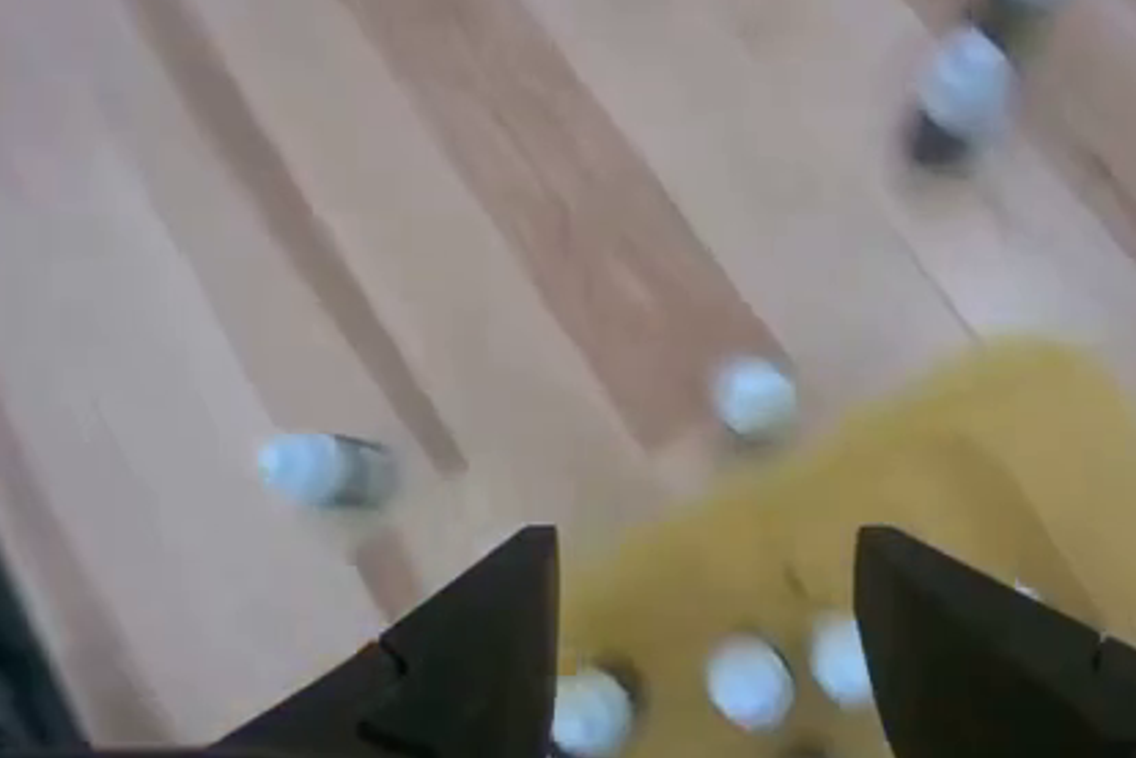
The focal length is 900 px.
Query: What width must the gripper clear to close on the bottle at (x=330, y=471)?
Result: 1.8 centimetres
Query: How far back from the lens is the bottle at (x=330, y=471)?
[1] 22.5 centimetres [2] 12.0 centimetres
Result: [1] 22.5 centimetres
